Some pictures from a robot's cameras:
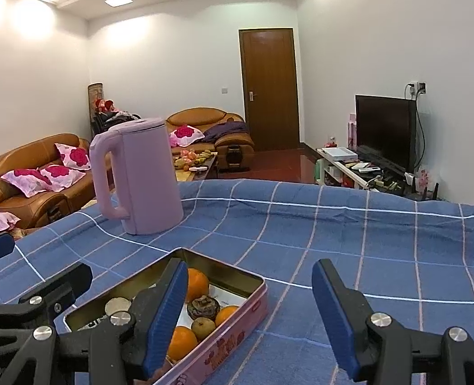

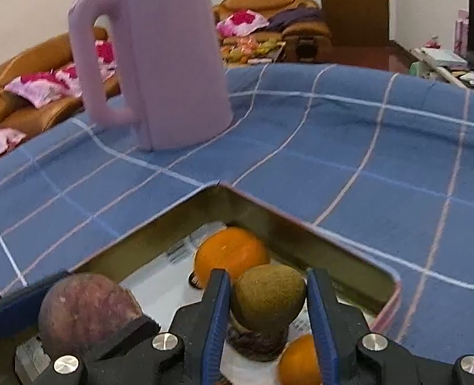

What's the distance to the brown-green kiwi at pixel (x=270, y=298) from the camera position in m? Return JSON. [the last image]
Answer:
{"result_m": 0.11}
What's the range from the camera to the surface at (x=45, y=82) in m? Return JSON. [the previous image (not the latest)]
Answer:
{"result_m": 2.91}
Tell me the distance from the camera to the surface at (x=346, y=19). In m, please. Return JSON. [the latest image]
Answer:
{"result_m": 3.63}
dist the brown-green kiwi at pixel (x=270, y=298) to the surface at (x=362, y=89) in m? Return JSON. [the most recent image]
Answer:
{"result_m": 0.30}
